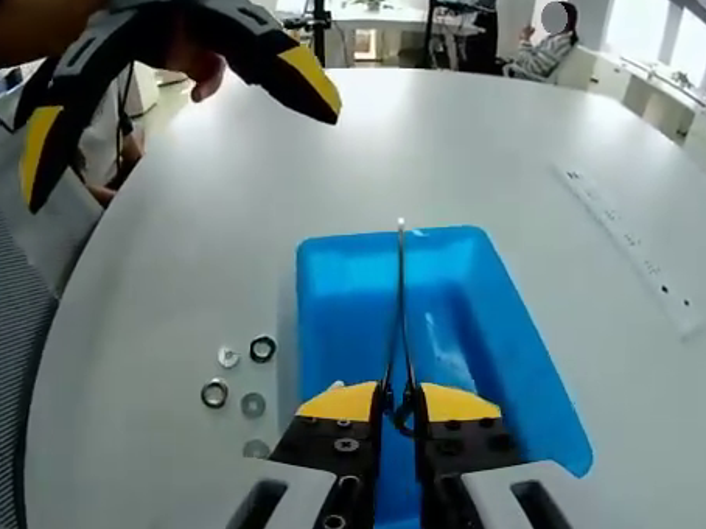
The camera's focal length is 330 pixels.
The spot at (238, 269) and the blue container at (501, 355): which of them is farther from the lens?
The spot at (238, 269) is more distant.
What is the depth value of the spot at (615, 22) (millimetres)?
2305mm or so.
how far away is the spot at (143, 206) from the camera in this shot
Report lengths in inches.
The spot at (143, 206) sits about 12.5in away.
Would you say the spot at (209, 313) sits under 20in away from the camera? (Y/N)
Y
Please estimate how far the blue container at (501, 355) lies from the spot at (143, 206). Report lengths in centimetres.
My estimate is 37.5cm.
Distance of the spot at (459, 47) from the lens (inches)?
About 73.0in.
